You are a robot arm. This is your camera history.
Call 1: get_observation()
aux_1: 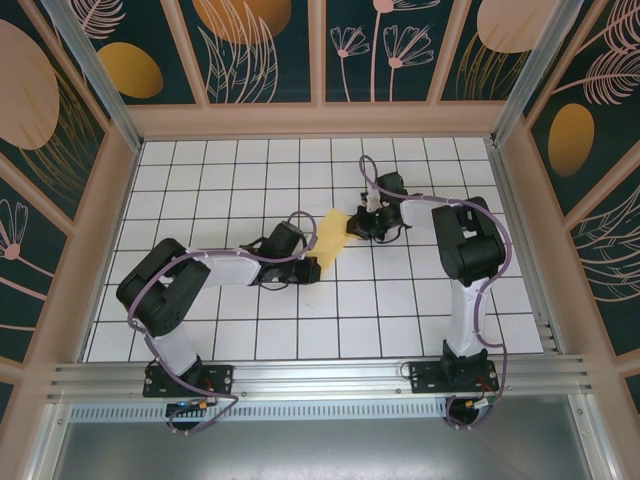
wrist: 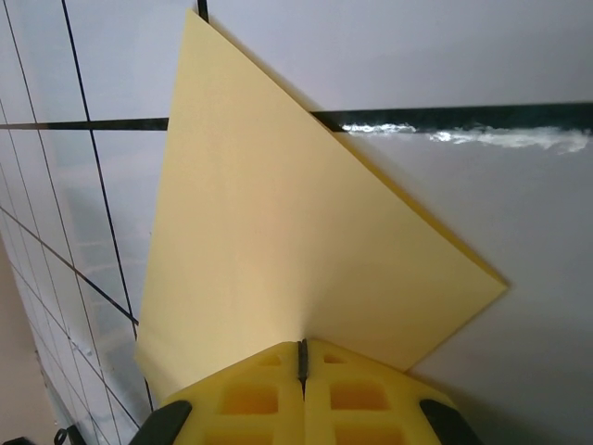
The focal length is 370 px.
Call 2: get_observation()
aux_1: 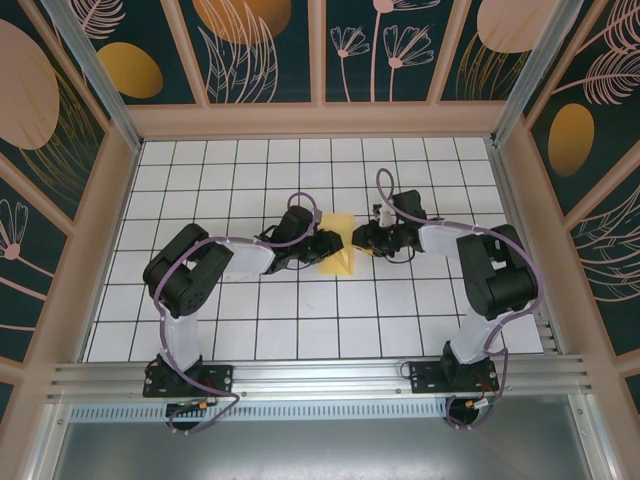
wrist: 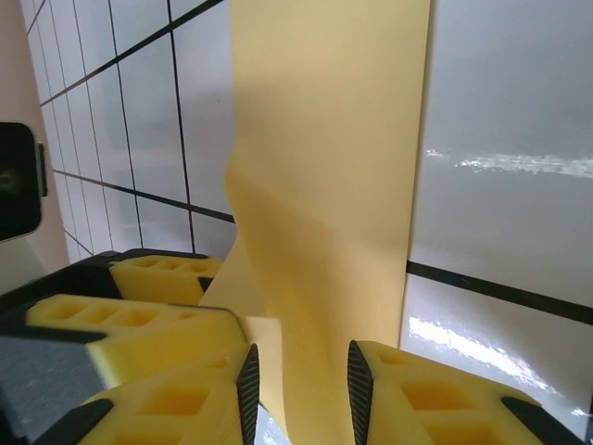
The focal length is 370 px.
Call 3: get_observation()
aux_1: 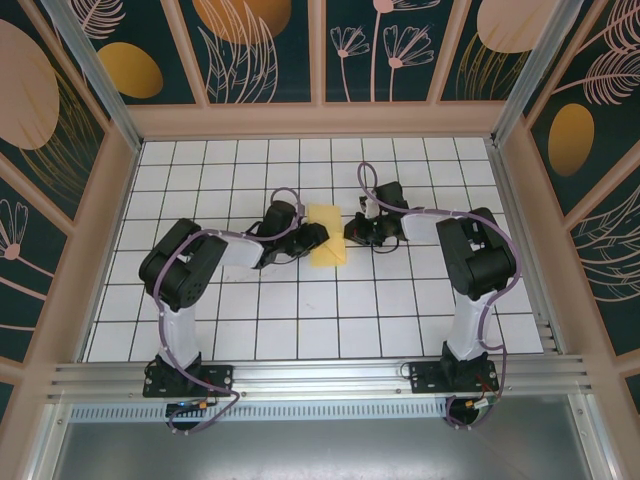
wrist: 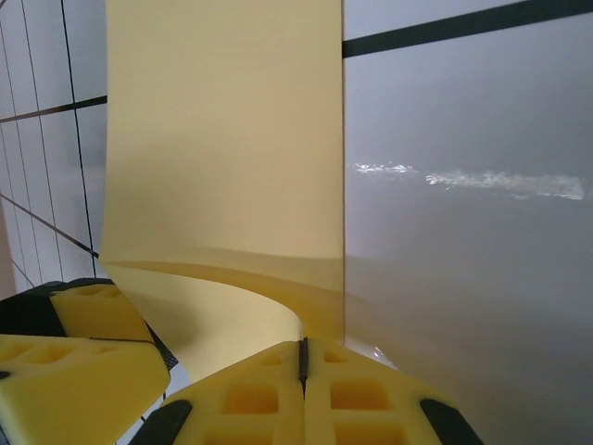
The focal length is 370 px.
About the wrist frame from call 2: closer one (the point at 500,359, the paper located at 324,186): point at 500,359
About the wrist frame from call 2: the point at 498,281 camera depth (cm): 9.2
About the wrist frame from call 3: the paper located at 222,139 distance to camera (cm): 11.9
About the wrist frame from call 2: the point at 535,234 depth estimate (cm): 8.3
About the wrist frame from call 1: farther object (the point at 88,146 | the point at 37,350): point at 37,350
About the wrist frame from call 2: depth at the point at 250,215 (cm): 17.1
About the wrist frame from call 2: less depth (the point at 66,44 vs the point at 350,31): point at 350,31
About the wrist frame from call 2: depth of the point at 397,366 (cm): 7.4
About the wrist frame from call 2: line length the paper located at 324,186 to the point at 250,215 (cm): 5.1
